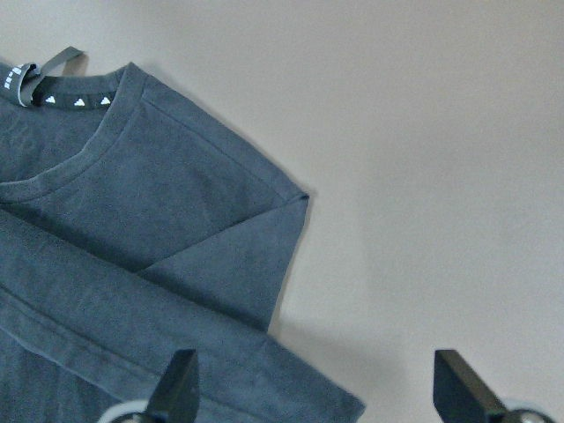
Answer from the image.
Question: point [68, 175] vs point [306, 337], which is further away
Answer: Point [68, 175].

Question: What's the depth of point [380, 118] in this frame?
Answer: 10.9 inches.

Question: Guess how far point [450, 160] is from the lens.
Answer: 10.4 inches.

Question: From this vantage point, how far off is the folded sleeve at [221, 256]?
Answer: 10.7 inches.

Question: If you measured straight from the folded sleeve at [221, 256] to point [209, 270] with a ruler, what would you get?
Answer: 0.5 inches.

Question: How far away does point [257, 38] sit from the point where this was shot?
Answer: 11.9 inches.

